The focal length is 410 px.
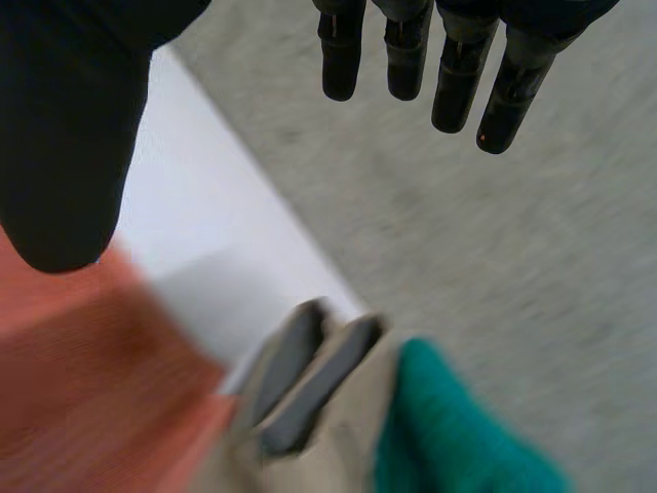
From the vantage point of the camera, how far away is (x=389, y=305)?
635 mm

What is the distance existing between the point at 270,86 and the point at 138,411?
50.3cm

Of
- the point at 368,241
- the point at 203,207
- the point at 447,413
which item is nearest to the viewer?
the point at 447,413

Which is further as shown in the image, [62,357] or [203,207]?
[203,207]

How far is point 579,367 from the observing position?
0.58m

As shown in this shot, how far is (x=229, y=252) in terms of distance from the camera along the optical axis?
42.1cm

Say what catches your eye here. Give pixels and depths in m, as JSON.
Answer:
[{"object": "teal cloth", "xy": [452, 432], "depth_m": 0.192}, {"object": "orange towel", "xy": [93, 381], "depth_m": 0.227}]

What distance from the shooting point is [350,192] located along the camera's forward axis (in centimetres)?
61.3

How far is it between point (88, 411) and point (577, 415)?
2.131 ft

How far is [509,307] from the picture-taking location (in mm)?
588

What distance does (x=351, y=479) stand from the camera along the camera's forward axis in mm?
189

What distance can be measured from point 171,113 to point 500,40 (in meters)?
0.43

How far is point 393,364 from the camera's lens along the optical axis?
284mm

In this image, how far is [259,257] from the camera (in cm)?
46.7

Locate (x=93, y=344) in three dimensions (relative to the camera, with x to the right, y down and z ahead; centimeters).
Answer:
(-13.8, 6.1, 24.0)

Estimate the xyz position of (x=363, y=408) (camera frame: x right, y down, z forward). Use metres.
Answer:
(0.022, 0.094, 0.231)

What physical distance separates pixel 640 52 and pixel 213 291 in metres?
0.57

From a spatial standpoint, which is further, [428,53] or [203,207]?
[428,53]
